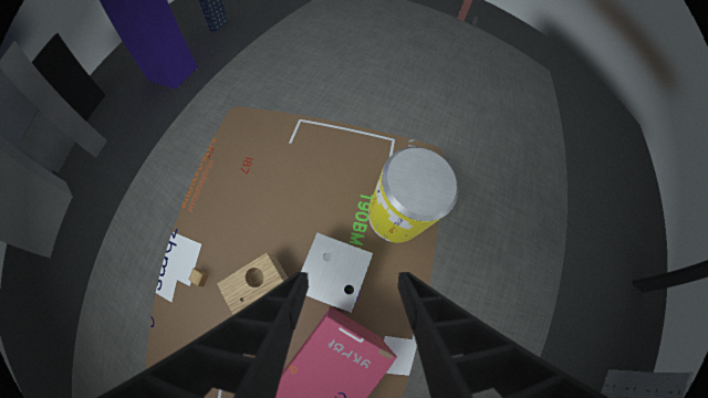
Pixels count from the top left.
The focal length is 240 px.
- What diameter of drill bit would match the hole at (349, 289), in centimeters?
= 1
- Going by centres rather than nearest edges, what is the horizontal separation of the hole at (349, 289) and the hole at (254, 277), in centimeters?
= 10
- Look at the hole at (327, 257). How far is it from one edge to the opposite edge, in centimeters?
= 1
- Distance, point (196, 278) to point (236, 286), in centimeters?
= 7
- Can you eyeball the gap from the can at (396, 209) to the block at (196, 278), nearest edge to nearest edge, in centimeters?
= 22
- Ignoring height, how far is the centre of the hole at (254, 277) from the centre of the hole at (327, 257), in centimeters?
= 8
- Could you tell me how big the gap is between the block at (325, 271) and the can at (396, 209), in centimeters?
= 3
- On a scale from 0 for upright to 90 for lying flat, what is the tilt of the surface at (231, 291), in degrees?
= 90
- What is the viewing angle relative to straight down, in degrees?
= 21
